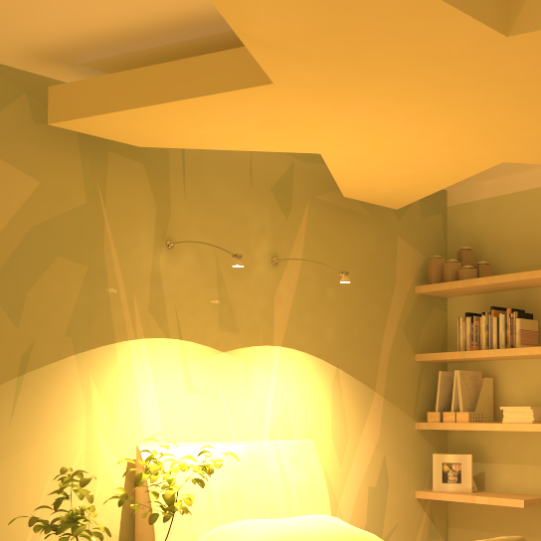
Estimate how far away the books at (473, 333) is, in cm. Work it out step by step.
Edge pixels: (472, 313), (473, 350)
Actual size ≈ 21.3 cm
Size in the image = √((473 - 472)² + (350 - 313)²) = 37 px
Focal length ≈ 880 px
Distance = focal length × actual size / size in the image = 880 × 21.3 / 37 = 506.6 cm
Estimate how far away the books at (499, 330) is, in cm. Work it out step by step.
Edge pixels: (498, 307), (499, 348)
Actual size ≈ 22.9 cm
Size in the image = √((499 - 498)² + (348 - 307)²) = 41 px
Distance = focal length × actual size / size in the image = 880 × 22.9 / 41 = 491.5 cm
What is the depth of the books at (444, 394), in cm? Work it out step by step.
Edge pixels: (446, 371), (442, 412)
Actual size ≈ 24.2 cm
Size in the image = √((446 - 442)² + (412 - 371)²) = 41 px
Distance = focal length × actual size / size in the image = 880 × 24.2 / 41 = 519.4 cm
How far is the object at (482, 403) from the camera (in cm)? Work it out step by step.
Edge pixels: (484, 377), (484, 422)
Actual size ≈ 25.7 cm
Size in the image = 422 - 377 = 45 px
Distance = focal length × actual size / size in the image = 880 × 25.7 / 45 = 502.6 cm
